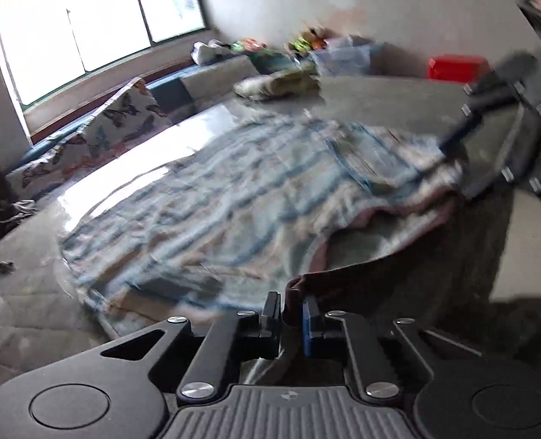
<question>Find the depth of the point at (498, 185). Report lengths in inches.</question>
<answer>The camera is 7.8 in from the point at (498, 185).</answer>
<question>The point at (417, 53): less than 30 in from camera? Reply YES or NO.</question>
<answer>NO</answer>
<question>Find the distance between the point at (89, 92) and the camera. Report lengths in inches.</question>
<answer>Approximately 91.0 in.</answer>
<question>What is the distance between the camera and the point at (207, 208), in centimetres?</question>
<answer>Estimated at 35.3 cm.</answer>
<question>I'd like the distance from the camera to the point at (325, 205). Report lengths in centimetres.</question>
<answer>28.3 cm.</answer>
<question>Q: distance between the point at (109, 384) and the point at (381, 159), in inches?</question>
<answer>About 12.9 in, straight-line.</answer>
